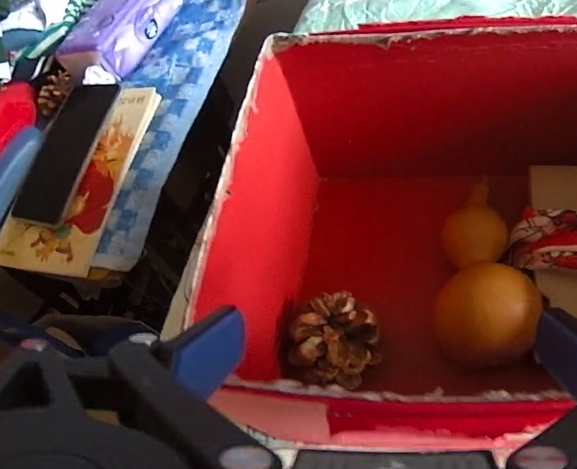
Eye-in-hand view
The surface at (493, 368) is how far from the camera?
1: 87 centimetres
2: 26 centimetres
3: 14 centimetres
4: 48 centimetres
2
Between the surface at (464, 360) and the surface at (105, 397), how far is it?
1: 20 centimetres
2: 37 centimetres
1
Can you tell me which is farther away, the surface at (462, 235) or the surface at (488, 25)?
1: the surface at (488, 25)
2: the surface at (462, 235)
2
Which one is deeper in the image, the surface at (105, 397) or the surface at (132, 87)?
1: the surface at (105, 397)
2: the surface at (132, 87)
2
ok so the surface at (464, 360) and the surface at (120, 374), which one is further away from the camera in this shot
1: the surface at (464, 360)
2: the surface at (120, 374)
1
